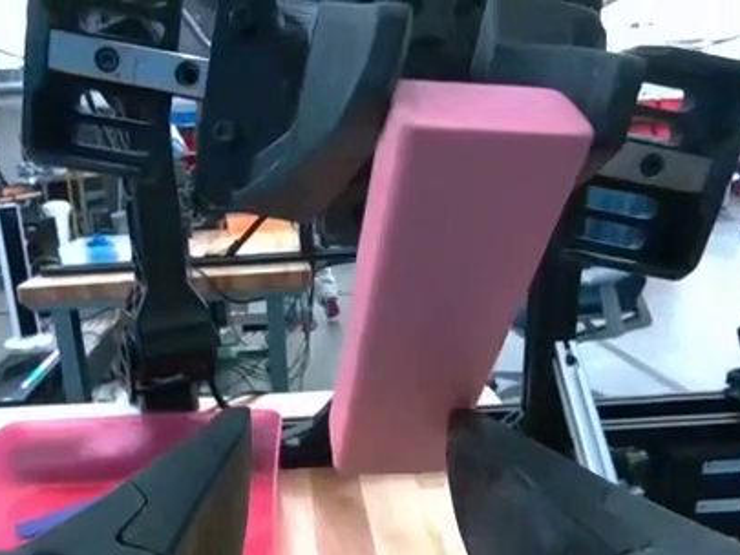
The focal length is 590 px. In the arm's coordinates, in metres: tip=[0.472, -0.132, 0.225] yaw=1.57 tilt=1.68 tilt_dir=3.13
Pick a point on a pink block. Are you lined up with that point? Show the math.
Pink block: at (483, 152)
Going straight down, the gripper lands at: (356, 437)
Offset right in the picture ~ 0.015 m
Offset up in the picture ~ -0.022 m (as if seen from straight overhead; perspective puts the point's pixel above the landing spot)
Picture right, in the arm's axes = (cos(yaw), sin(yaw)) = (cos(1.57), sin(1.57)) = (0.001, 1.000)
Picture up, in the arm's axes = (-sin(yaw), cos(yaw)) = (-1.000, 0.001)
Move = offset right * picture right + offset up * picture up = 0.015 * (0.001, 1.000) + (-0.022) * (-1.000, 0.001) = (0.022, 0.015) m
Target = tip + move = (0.472, -0.132) + (0.022, 0.015) = (0.494, -0.117) m
Distance to move = sqrt(0.022**2 + 0.015**2) = 0.027 m
Lined up (within 0.02 m)? 0.027 >= 0.02, so no
